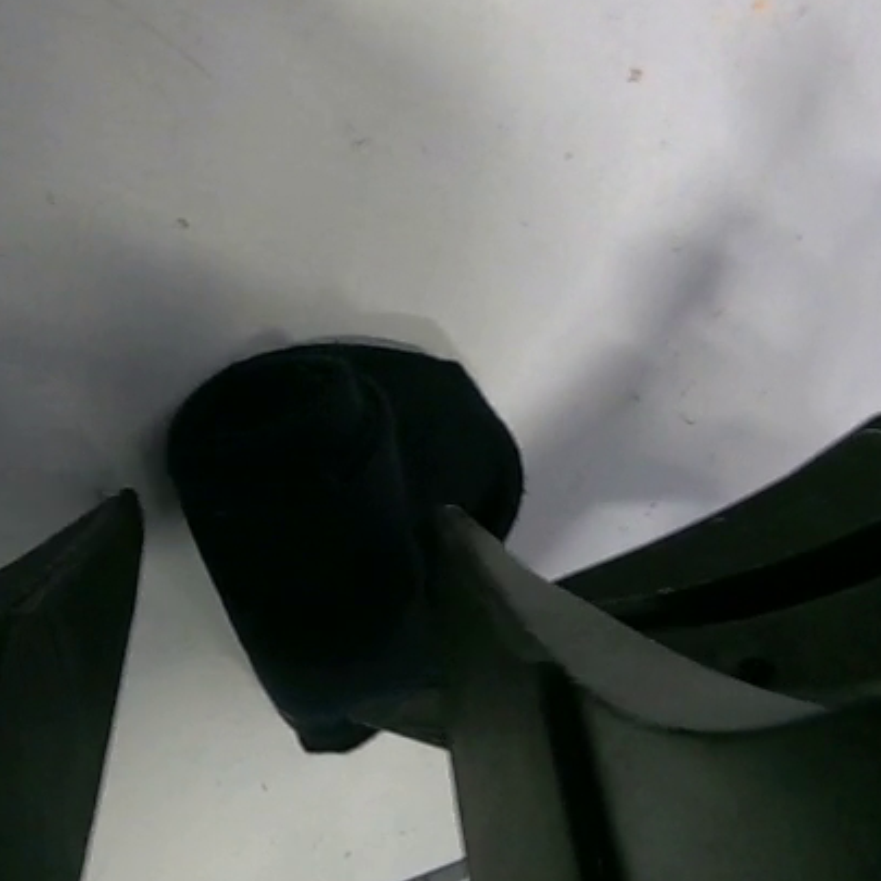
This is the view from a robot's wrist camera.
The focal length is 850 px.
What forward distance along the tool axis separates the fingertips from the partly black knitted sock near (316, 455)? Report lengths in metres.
0.012 metres
